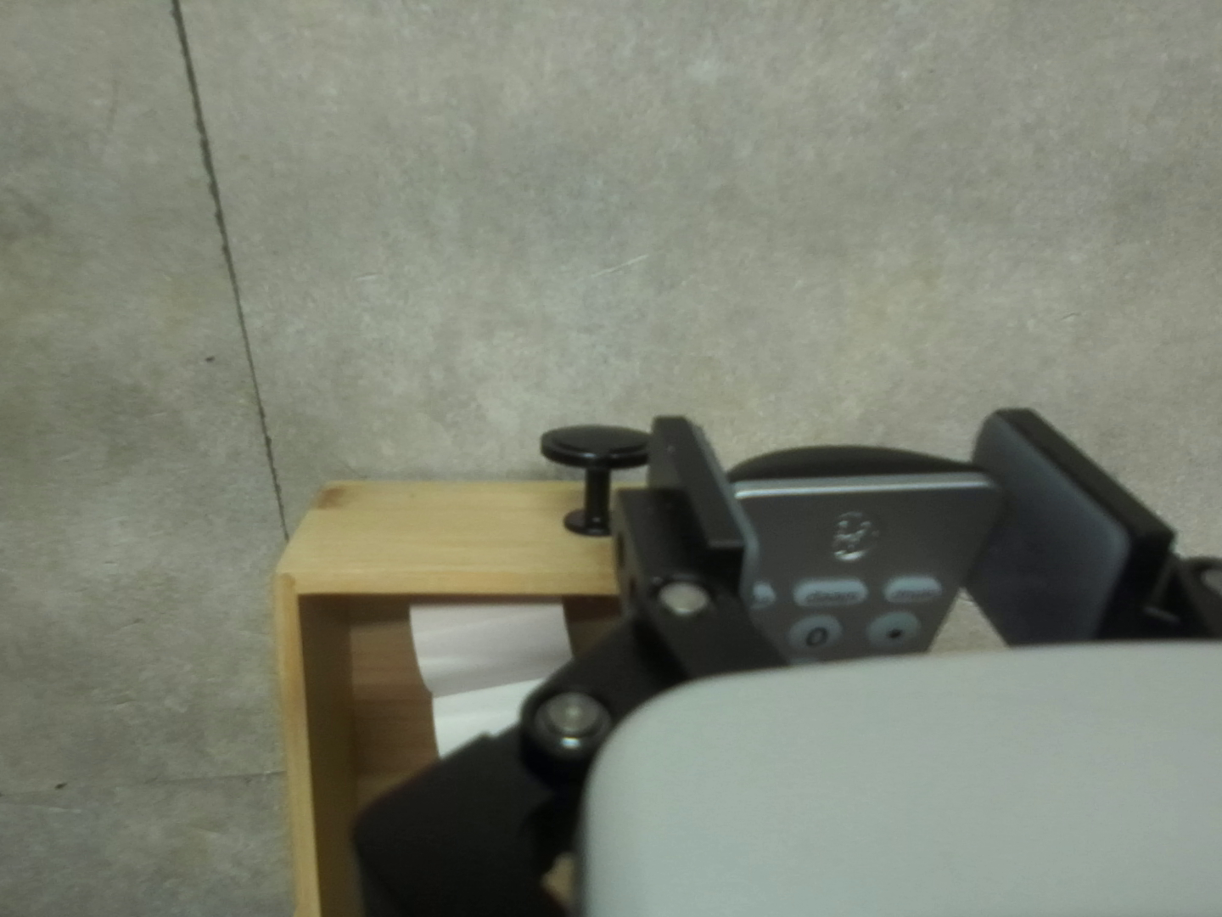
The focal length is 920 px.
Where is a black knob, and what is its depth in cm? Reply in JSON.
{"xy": [597, 450], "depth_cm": 23.0}
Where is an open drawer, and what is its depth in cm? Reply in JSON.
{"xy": [438, 541], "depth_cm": 23.8}
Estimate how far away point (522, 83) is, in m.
0.244
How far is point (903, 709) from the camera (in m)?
0.078
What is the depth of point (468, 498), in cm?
26.8
